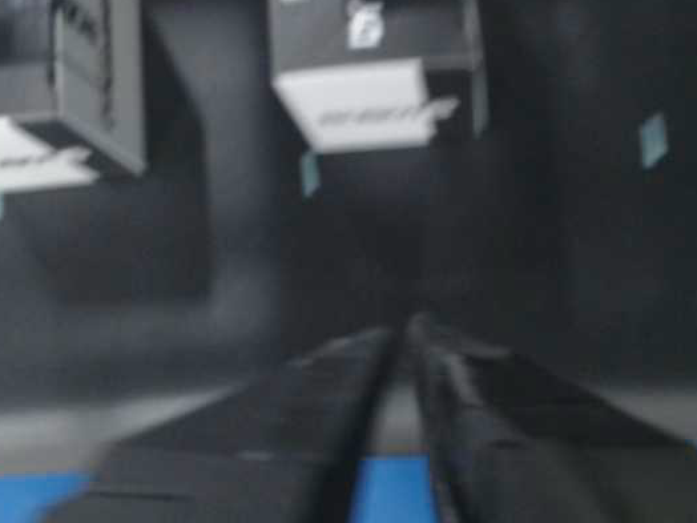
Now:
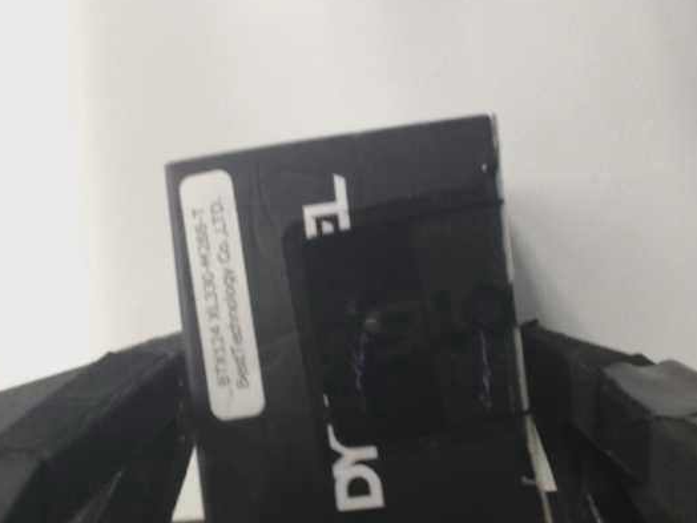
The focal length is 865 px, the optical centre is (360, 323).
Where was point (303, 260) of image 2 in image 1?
out of view
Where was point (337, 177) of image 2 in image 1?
out of view
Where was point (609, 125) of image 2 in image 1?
out of view
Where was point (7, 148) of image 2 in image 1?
out of view
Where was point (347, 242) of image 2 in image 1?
out of view
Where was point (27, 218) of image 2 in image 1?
out of view
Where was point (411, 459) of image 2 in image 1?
out of view
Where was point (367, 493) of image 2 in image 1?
moved
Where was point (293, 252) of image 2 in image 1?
out of view
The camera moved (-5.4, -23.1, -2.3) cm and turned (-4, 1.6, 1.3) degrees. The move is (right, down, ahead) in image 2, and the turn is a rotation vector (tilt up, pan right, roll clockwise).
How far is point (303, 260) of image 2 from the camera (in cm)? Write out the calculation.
In image 1: out of view, so can't triangulate
Depth by eye: about 12.6 cm
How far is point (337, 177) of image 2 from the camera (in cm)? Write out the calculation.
In image 1: out of view, so can't triangulate
Depth by eye: about 12.6 cm
